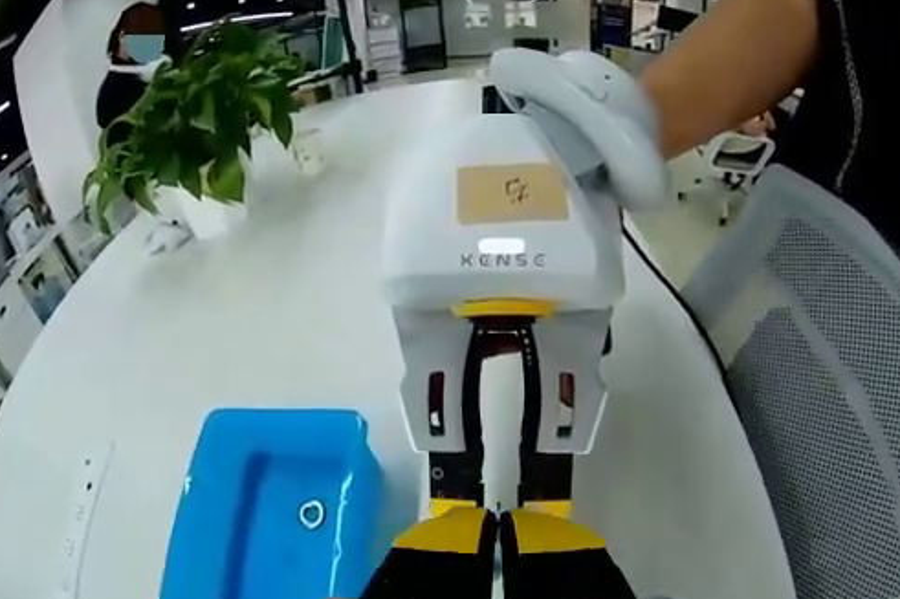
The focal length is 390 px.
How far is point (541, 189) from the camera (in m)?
0.083
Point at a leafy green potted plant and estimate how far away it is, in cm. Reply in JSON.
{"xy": [213, 103], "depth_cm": 30.6}
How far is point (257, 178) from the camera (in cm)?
67.8
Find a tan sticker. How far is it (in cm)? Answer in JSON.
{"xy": [497, 195], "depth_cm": 8.3}
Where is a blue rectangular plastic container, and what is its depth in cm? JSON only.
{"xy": [281, 497], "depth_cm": 21.7}
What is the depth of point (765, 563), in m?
0.168
